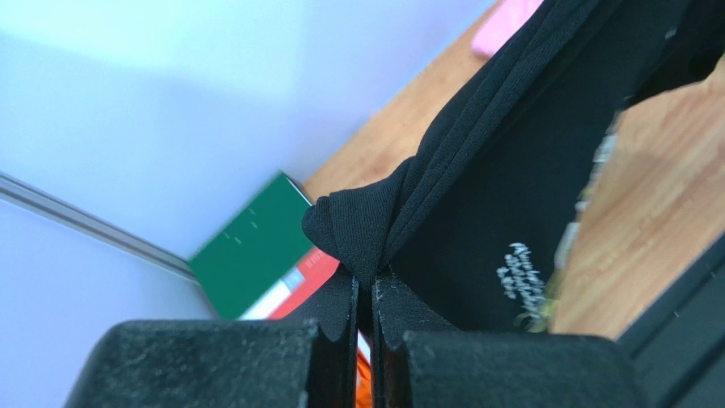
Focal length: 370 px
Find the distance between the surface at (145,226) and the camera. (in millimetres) about 783 mm
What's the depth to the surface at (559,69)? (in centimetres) about 11.9 cm
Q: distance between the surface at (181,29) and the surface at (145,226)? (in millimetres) about 410 mm
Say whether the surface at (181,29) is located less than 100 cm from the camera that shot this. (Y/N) Y
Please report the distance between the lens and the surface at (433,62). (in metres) about 0.962 m
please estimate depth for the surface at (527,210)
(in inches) about 5.6 in
